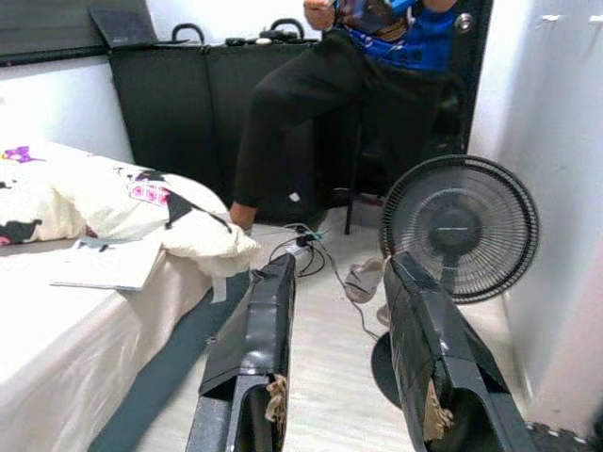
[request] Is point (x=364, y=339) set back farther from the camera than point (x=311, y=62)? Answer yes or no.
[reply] yes
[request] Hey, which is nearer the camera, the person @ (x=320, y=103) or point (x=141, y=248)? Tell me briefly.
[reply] Of the person @ (x=320, y=103) and point (x=141, y=248), the camera is closer to point (x=141, y=248).
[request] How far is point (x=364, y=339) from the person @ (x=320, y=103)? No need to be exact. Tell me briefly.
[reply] The actual distance between point (x=364, y=339) and the person @ (x=320, y=103) is close to 72 cm.
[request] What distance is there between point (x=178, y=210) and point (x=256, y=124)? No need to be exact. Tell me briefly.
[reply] The actual distance between point (x=178, y=210) and point (x=256, y=124) is close to 30 cm.
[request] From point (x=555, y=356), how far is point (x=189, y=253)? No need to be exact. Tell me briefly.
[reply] Going straight from point (x=555, y=356) to point (x=189, y=253) covers 85 cm.
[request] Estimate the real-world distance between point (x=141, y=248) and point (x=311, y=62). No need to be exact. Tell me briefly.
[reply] In the real scene, point (x=141, y=248) and point (x=311, y=62) are separated by 62 cm, point to point.
